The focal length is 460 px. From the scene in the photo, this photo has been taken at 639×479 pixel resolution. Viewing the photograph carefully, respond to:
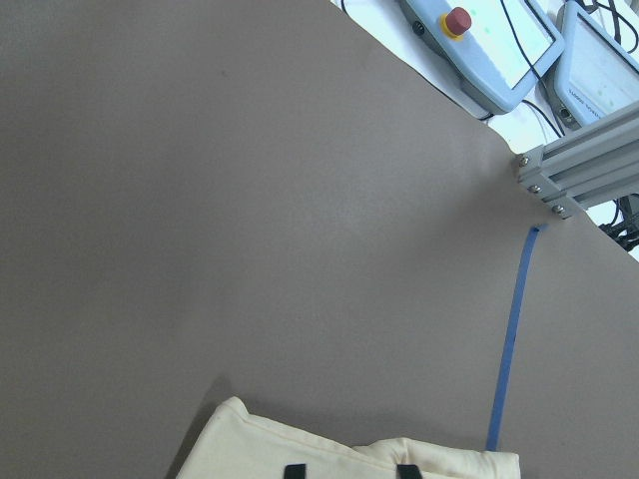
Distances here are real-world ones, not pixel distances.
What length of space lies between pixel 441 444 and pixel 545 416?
0.107m

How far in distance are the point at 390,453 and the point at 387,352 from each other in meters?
0.059

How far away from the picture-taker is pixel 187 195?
260mm

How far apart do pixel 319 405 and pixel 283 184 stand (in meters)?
0.135

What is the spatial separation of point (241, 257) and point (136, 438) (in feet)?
0.343

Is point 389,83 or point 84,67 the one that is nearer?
point 84,67

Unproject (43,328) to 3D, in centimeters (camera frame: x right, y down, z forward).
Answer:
(-12.5, 3.9, 21.0)

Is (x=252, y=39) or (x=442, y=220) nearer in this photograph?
(x=252, y=39)

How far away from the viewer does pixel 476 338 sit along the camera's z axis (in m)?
0.338

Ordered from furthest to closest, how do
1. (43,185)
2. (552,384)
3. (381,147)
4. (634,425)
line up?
1. (634,425)
2. (552,384)
3. (381,147)
4. (43,185)

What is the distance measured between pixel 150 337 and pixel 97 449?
5.3cm

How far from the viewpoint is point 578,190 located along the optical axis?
0.387 m

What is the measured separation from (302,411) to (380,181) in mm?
166

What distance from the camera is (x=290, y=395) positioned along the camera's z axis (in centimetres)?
25.9

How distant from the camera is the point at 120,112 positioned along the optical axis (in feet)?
0.831

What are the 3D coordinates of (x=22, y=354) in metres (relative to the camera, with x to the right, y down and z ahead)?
(-0.131, 0.050, 0.204)

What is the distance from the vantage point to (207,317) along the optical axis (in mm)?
247

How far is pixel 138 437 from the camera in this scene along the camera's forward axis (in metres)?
0.217

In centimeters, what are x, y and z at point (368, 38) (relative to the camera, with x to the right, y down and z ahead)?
(3.8, -16.0, 36.4)

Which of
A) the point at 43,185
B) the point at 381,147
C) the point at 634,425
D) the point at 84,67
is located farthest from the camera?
the point at 634,425

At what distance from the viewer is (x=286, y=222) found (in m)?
0.286

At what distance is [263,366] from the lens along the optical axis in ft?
0.839

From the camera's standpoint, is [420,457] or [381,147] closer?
[420,457]
